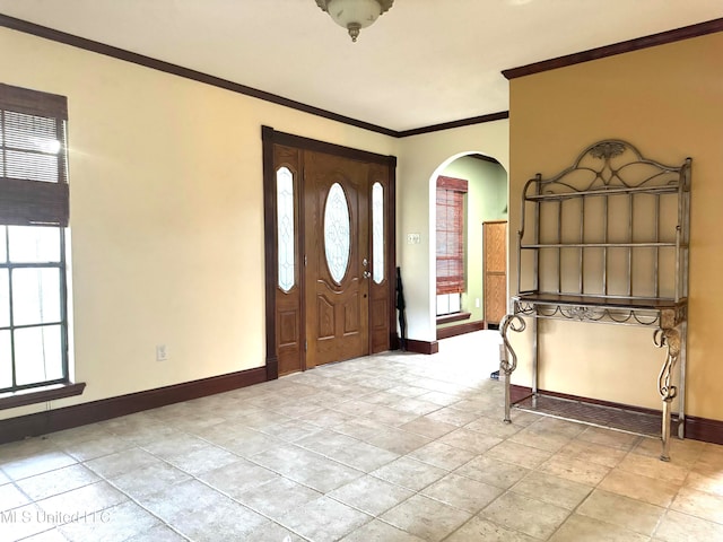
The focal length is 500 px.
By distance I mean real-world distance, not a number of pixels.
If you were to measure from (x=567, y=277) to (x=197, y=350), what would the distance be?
9.73 ft

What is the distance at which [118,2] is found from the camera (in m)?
2.90

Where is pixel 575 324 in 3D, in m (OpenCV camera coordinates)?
(1.58, 0.40, 3.73)

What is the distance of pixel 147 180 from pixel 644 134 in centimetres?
354

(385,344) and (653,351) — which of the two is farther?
(385,344)

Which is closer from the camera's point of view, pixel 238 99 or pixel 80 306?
pixel 80 306

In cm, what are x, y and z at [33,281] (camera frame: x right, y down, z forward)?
(-217, 7, 334)

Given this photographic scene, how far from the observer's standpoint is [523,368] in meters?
4.00

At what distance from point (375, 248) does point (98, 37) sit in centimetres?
344

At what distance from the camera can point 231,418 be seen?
363 cm

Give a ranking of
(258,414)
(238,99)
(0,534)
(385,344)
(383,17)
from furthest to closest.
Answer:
(385,344) → (238,99) → (258,414) → (383,17) → (0,534)

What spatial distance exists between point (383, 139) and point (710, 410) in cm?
409

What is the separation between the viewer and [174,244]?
3943 mm

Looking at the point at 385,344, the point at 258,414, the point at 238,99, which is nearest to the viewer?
the point at 258,414

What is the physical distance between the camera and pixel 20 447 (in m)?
3.08

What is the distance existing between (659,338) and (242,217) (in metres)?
3.35

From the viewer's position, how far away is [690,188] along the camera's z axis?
3.24m

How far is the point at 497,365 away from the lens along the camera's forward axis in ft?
17.2

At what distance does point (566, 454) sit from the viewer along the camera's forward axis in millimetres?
2977

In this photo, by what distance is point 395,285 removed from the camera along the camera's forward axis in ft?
19.9

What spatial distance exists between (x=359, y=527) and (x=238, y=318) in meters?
2.57

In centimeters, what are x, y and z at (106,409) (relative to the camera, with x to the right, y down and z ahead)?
(-180, 98, 357)

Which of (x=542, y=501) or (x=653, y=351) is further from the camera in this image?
(x=653, y=351)
